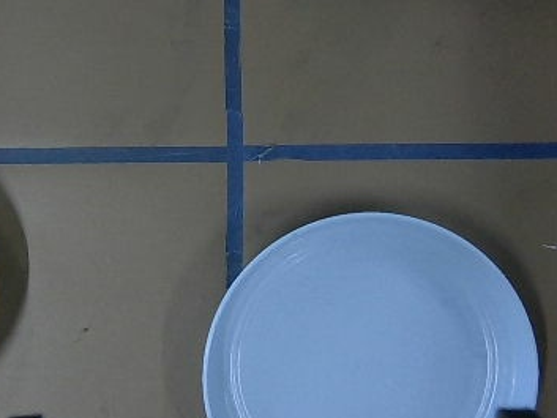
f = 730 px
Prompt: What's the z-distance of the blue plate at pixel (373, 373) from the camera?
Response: 47.5 cm

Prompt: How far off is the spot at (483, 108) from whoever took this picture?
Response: 46.4 cm

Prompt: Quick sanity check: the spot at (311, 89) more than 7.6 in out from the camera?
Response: yep

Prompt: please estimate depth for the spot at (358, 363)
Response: 47.4 cm

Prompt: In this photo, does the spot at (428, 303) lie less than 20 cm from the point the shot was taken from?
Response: nope

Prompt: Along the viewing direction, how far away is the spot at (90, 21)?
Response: 43.9 cm

